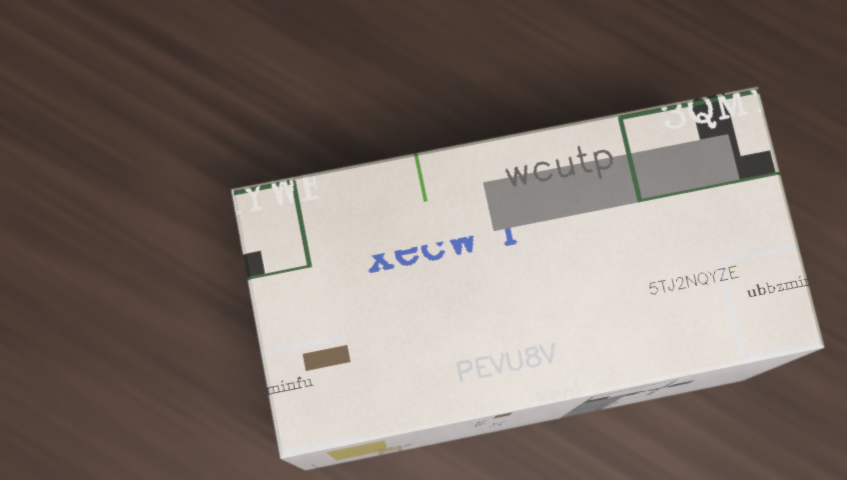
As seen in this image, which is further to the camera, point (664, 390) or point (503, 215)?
point (664, 390)

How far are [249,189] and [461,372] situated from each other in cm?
6.1

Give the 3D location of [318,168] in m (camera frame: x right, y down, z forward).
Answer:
(-0.029, -0.020, 0.394)

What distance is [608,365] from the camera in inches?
12.08

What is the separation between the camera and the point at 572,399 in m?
0.308

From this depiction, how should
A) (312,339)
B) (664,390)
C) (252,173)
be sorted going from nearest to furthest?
(312,339), (664,390), (252,173)

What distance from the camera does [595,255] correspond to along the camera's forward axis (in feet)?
1.021

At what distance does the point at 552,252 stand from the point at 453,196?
0.025 meters

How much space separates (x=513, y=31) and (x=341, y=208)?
0.113m

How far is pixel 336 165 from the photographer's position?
395mm

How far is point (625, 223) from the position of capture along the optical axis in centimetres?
31.3

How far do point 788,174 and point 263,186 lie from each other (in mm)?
159

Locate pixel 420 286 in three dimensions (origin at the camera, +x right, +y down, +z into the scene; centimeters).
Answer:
(-0.1, 1.0, 31.0)

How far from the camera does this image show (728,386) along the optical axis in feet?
1.261

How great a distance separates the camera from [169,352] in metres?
0.384

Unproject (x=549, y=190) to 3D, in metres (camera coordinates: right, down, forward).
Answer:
(0.028, -0.011, 0.314)

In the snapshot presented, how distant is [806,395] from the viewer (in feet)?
1.260

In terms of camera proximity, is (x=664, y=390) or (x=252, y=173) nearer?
(x=664, y=390)

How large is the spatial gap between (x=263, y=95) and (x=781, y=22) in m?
0.148

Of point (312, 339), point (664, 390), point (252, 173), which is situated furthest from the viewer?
point (252, 173)

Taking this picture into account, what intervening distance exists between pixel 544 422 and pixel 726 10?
0.419 ft

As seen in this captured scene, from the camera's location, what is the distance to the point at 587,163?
12.41 inches
